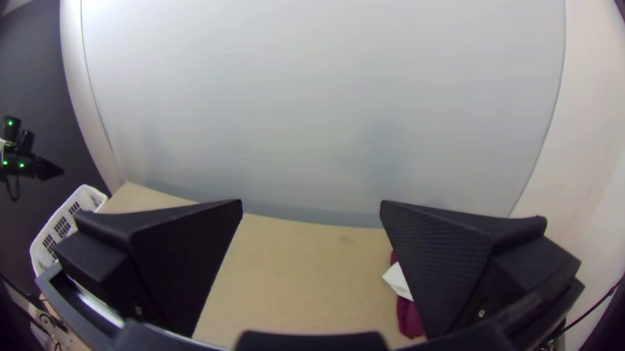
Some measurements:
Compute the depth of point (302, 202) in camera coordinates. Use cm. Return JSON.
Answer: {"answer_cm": 68.9}
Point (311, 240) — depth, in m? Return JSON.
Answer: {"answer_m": 0.501}
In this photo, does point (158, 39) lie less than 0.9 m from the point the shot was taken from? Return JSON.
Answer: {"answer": true}
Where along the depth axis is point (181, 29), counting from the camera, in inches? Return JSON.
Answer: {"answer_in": 18.7}
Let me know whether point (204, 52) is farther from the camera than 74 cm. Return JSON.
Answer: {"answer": false}
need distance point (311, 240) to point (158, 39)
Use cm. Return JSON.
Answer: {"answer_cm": 72.4}
